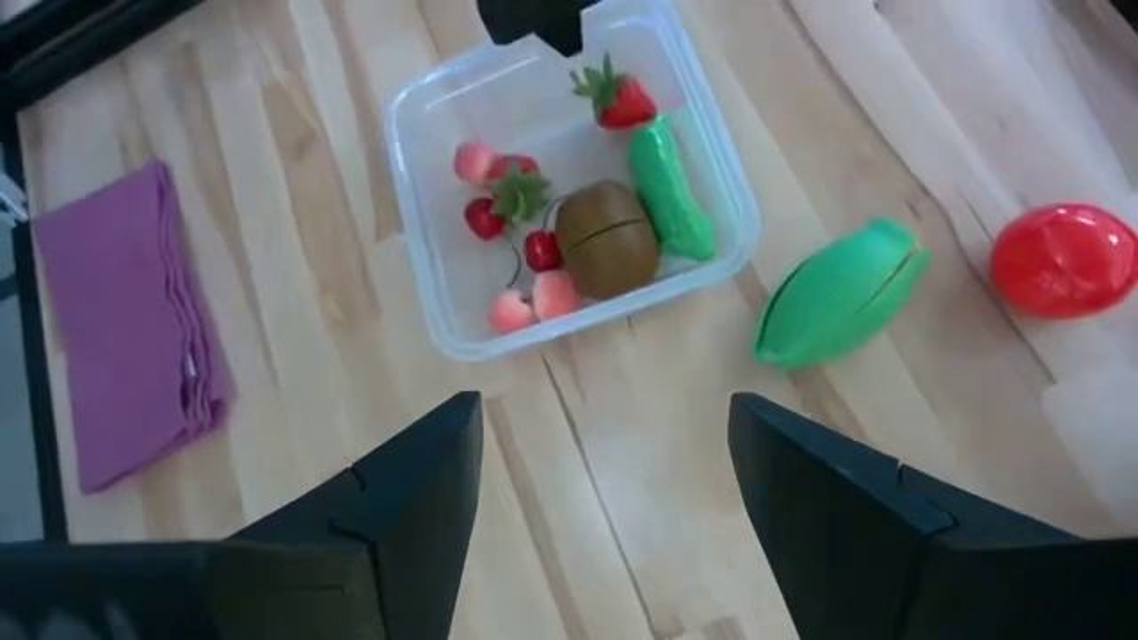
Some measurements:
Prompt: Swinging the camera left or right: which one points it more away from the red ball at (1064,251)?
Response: left

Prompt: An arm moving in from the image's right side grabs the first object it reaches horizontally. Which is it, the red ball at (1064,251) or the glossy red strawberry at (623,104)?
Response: the red ball

